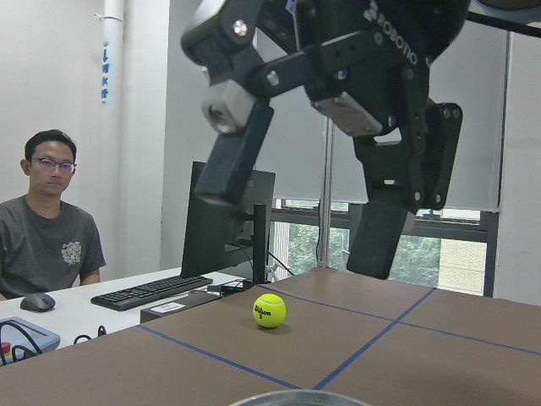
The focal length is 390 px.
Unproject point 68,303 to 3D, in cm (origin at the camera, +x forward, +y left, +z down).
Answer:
(121.3, 62.4, 30.5)

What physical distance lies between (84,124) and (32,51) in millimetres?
506

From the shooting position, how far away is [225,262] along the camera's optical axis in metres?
1.217

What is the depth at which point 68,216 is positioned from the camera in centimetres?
165.3

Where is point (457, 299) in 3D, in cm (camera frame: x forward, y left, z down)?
(109.5, -52.3, 26.4)

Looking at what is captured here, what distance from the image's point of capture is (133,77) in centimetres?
247.5

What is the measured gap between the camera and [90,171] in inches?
103.79

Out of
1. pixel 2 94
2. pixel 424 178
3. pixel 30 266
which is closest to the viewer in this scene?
pixel 424 178

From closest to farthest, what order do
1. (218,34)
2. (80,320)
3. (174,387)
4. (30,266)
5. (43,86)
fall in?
(218,34) → (174,387) → (80,320) → (30,266) → (43,86)

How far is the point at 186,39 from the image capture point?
0.138 metres

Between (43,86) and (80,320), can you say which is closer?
(80,320)

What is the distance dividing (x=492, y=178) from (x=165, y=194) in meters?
1.921

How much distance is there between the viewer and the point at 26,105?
2.294 meters

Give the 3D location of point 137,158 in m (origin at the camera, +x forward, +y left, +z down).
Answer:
(2.470, 0.837, -0.290)

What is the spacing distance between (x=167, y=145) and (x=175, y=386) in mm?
1995

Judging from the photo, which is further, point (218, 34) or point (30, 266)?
point (30, 266)

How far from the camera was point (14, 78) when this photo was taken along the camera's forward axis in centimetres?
223.1

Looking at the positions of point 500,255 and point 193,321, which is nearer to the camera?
point 193,321

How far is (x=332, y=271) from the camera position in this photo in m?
1.356

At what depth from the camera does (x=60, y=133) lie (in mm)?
1608

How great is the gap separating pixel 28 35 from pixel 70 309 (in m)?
1.898

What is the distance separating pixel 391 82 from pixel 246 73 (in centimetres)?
7.6

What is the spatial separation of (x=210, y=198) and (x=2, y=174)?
256.8 centimetres
